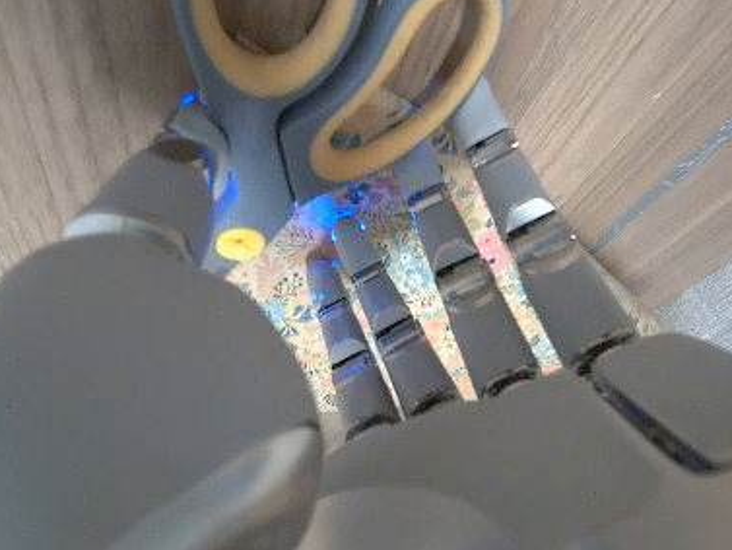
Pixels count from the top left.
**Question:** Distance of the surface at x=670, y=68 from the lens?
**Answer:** 16.0 centimeters

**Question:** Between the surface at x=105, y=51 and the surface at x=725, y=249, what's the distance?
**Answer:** 41.1 centimeters

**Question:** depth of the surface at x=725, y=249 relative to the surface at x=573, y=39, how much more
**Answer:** 19.0 centimeters

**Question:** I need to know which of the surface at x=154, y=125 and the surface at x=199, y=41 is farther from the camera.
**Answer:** the surface at x=154, y=125

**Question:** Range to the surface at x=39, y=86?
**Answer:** 10.8 centimeters

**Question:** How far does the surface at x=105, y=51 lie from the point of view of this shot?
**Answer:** 10.6 centimeters

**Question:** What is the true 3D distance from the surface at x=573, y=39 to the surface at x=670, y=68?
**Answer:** 5.2 centimeters

